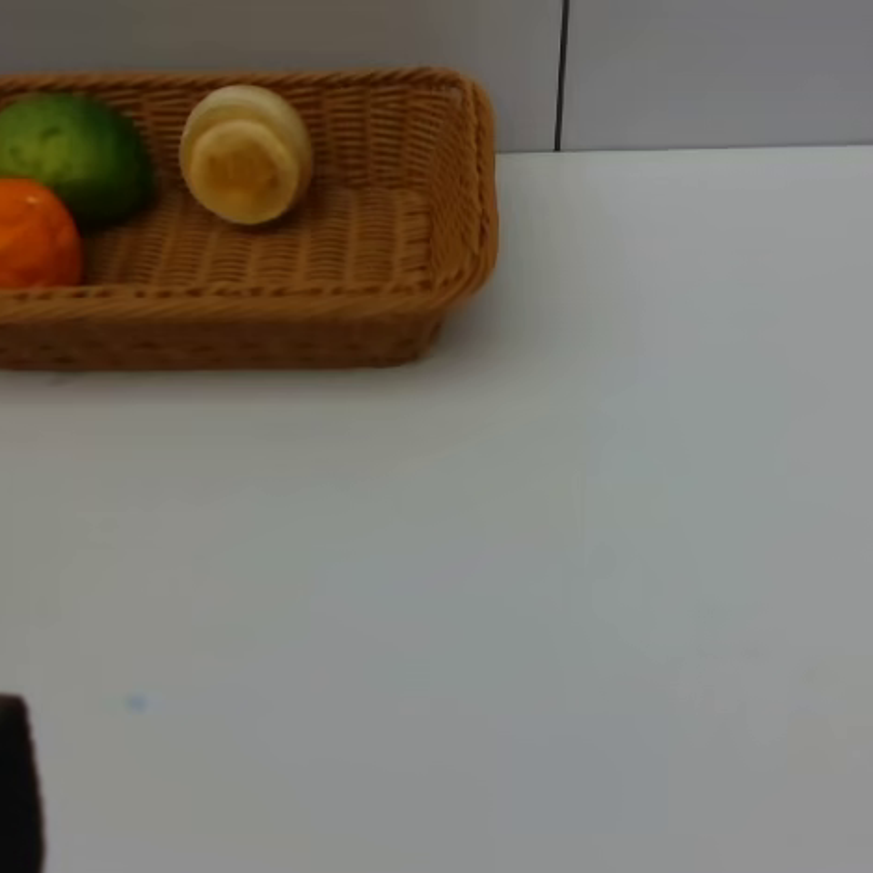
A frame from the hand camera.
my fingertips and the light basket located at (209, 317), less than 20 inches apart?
Yes
